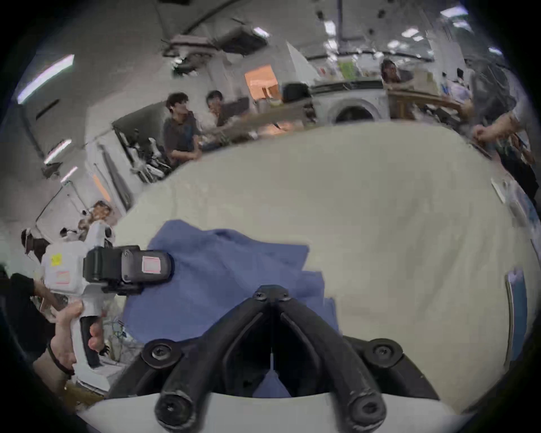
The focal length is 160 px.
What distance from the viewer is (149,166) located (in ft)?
7.923

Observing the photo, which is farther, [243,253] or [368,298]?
[243,253]

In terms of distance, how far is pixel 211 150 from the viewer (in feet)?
5.009

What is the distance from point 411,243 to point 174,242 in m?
0.485

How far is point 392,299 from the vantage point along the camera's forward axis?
0.133 metres

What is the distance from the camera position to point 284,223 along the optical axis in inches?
11.94

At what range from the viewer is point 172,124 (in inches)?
47.06

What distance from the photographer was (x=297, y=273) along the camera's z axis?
210mm

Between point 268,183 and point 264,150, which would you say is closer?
point 268,183

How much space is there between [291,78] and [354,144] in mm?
5863

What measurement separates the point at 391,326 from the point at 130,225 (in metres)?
1.042

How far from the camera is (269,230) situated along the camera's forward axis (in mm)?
300

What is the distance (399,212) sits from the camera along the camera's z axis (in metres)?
0.227

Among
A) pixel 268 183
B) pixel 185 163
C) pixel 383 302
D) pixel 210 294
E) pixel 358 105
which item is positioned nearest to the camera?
pixel 383 302

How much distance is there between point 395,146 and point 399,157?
14.6cm

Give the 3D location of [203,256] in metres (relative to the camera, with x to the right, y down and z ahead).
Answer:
(-0.133, 0.078, 0.292)

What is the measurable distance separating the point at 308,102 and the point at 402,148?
34.00 inches

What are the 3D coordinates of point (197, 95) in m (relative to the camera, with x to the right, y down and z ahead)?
(-2.580, -4.284, 4.207)

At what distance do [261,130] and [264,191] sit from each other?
103.7 centimetres

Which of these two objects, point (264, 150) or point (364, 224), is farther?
point (264, 150)

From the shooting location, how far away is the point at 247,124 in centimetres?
109.6

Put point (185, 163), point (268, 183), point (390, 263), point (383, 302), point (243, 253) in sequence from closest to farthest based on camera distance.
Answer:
point (383, 302)
point (390, 263)
point (243, 253)
point (268, 183)
point (185, 163)

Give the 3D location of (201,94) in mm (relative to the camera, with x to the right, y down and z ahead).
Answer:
(-2483, -4446, 4340)
